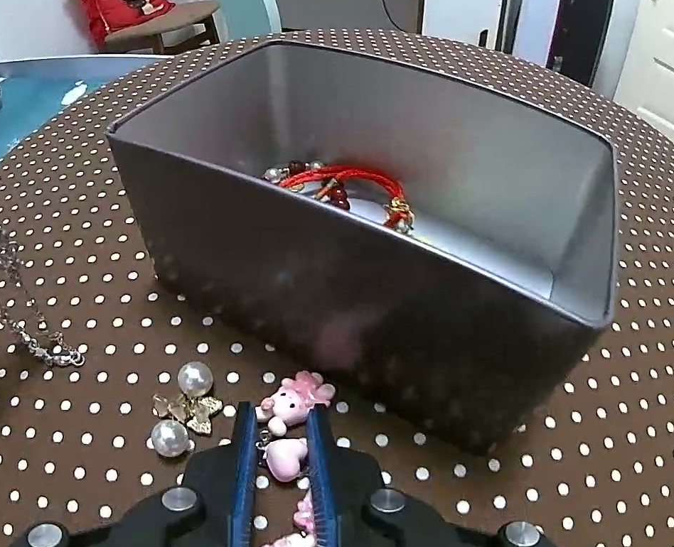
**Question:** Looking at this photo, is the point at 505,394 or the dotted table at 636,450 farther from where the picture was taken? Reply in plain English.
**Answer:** Looks like the dotted table at 636,450.

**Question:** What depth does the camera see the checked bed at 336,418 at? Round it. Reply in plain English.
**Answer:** I don't see the checked bed anywhere in the frame.

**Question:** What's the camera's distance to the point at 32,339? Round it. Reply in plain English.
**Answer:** It's roughly 14 cm from the lens.

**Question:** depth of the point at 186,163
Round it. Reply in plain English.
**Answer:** Somewhere near 10 cm.

